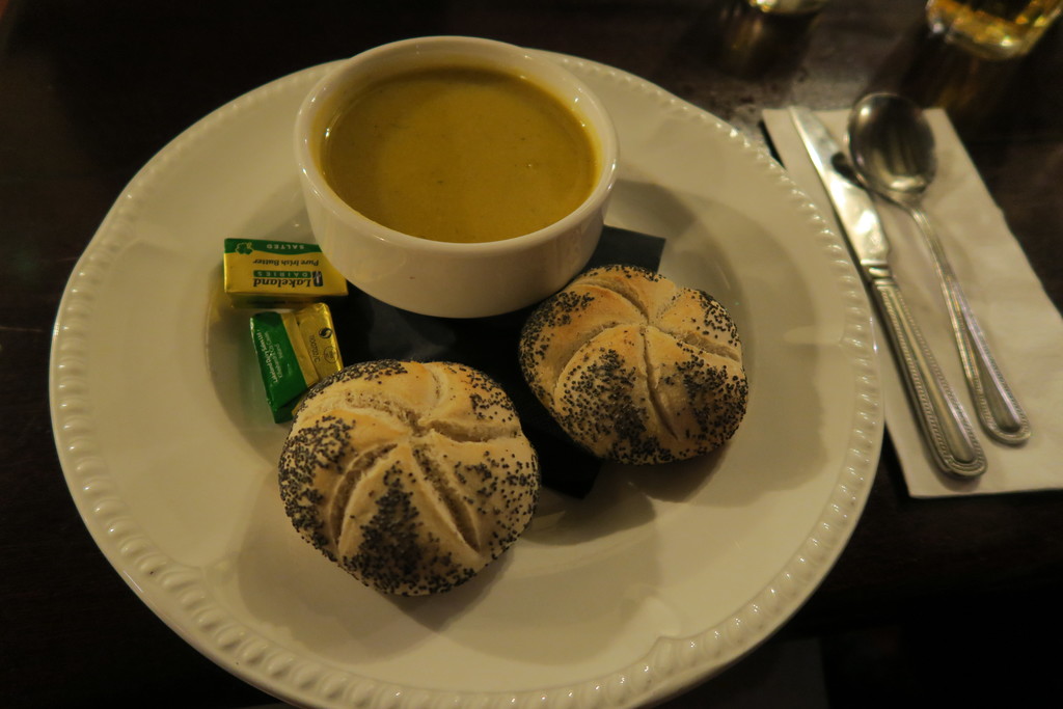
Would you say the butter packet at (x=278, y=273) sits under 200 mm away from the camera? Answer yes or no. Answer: no
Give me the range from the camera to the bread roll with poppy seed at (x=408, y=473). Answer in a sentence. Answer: The camera sees the bread roll with poppy seed at (x=408, y=473) at a depth of 242 mm.
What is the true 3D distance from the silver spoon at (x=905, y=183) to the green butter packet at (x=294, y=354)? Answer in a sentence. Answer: The Euclidean distance from the silver spoon at (x=905, y=183) to the green butter packet at (x=294, y=354) measures 304 mm.
